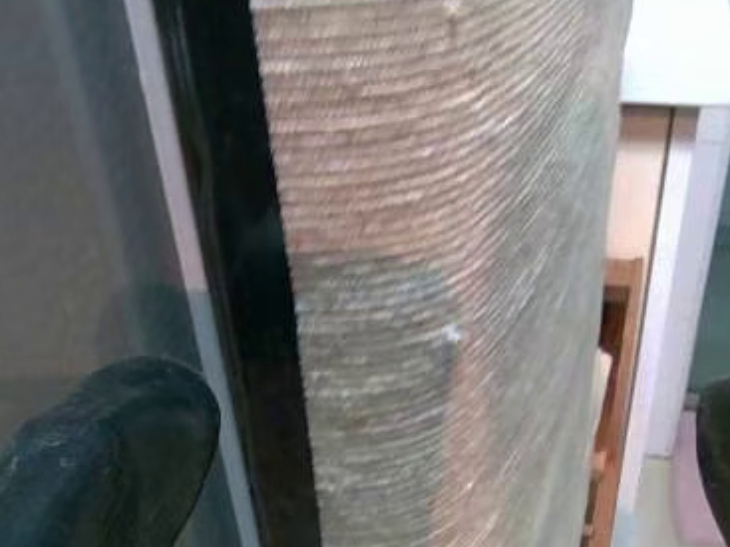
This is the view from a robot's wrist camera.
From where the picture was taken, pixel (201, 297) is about 98 millimetres away.
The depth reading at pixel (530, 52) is 105 millimetres.
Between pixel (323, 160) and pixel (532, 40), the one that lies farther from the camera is pixel (532, 40).
